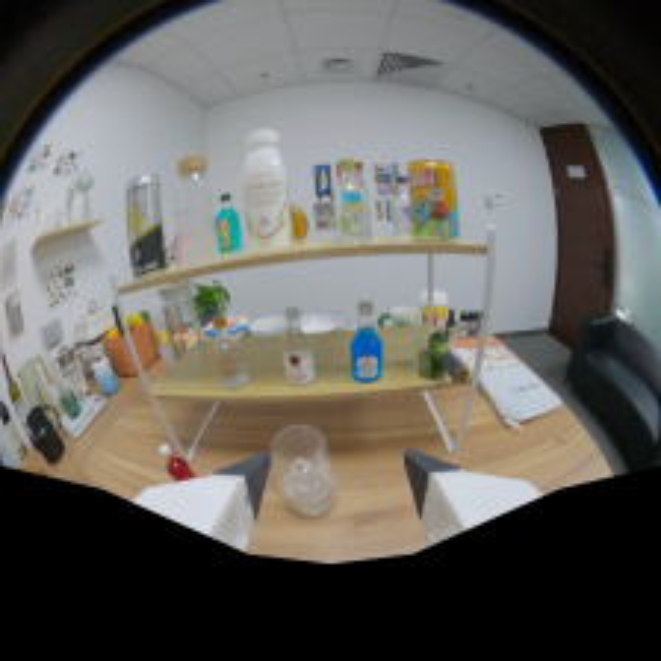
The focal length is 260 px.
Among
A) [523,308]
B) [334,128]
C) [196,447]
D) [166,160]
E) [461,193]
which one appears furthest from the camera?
[523,308]

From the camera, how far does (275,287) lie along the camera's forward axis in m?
2.13

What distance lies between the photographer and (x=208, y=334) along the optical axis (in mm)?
707

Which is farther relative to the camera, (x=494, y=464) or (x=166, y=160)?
(x=166, y=160)

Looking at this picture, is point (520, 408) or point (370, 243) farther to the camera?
point (520, 408)

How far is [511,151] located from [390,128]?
1.31 meters

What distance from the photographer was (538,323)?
2226 mm

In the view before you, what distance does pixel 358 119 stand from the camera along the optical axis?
1560 mm

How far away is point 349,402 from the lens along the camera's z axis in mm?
532

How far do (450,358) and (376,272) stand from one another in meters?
1.89

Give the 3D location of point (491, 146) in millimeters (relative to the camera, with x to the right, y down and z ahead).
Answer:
(1522, -1768, 1544)

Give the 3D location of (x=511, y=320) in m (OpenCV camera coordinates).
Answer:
(1.905, -0.128, 2.222)

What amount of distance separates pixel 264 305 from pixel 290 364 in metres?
1.96

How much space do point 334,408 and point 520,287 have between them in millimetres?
2569

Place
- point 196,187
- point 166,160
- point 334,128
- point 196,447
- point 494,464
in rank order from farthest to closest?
point 334,128
point 166,160
point 196,447
point 494,464
point 196,187

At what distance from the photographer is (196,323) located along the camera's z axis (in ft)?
1.60

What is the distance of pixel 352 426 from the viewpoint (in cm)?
46.4

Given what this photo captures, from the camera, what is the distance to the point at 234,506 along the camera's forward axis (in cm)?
7.7

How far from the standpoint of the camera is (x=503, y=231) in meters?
1.88

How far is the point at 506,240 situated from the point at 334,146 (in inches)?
69.38

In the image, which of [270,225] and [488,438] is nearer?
[270,225]

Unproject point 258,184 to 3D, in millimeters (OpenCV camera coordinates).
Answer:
(-76, -155, 230)

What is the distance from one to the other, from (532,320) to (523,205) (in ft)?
4.16
